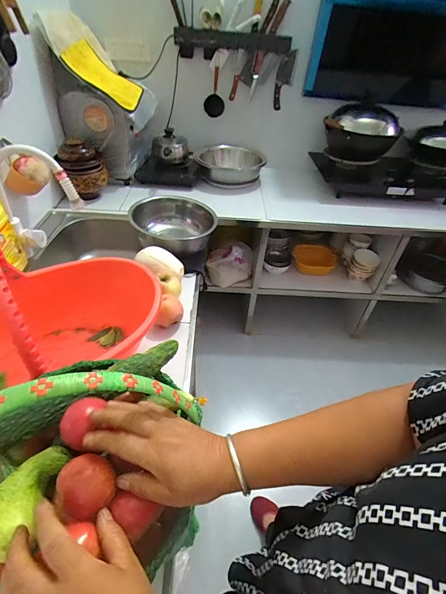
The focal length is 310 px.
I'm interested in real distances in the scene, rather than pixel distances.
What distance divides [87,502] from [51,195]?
48.18 inches

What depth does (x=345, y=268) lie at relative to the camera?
5.526ft

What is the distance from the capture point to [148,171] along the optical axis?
5.217 feet

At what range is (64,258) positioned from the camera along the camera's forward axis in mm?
1203

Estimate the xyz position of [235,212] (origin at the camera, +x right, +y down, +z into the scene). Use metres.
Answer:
(0.062, -0.432, 1.598)

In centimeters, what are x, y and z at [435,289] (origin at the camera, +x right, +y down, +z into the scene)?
(106.6, -3.7, 156.1)

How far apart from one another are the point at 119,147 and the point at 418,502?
60.30 inches

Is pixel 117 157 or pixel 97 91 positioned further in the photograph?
pixel 117 157

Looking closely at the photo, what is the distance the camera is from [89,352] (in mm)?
743

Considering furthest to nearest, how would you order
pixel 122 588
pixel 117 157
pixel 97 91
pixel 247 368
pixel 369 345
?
pixel 369 345 → pixel 247 368 → pixel 117 157 → pixel 97 91 → pixel 122 588

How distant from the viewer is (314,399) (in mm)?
1555

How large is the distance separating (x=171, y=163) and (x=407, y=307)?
4.678 ft

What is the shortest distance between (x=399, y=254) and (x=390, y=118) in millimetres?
625

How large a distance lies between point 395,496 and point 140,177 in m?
1.670

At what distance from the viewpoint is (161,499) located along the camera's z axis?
0.297m

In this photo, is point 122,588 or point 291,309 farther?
point 291,309

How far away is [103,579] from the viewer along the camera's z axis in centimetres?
24.4

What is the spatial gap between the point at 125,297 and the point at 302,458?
583 mm

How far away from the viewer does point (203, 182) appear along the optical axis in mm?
1531

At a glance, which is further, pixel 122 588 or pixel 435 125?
pixel 435 125

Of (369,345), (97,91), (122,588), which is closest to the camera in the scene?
(122,588)

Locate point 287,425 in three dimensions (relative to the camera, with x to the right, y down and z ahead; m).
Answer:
(0.070, 0.138, 0.333)

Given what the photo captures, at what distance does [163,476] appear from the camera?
29.6 cm
